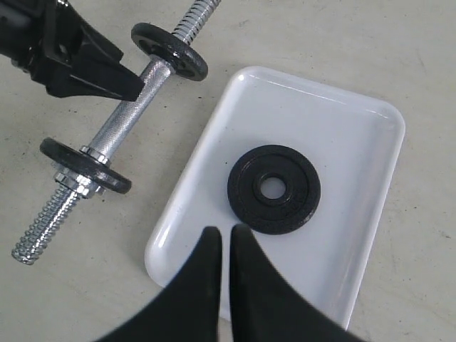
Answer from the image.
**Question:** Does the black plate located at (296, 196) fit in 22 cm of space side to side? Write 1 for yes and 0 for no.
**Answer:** 1

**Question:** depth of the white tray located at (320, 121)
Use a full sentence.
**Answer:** Measured from the camera, the white tray located at (320, 121) is 39 cm away.

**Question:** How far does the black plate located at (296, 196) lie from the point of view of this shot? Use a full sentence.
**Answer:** The black plate located at (296, 196) sits 35 cm from the camera.

